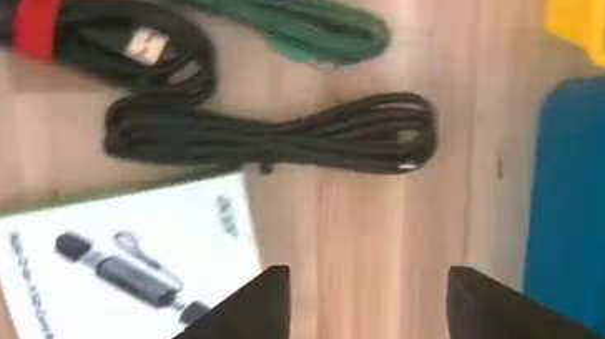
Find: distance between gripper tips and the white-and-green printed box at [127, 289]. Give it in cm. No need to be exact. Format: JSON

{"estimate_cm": 17}

